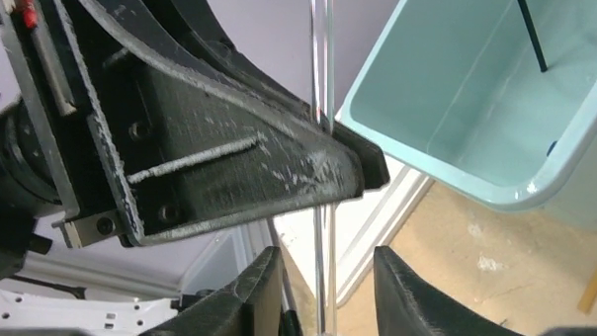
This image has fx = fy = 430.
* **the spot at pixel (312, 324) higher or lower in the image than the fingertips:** lower
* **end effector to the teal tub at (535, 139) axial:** 0.209 m
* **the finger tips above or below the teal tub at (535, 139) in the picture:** below
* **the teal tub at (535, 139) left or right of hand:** right
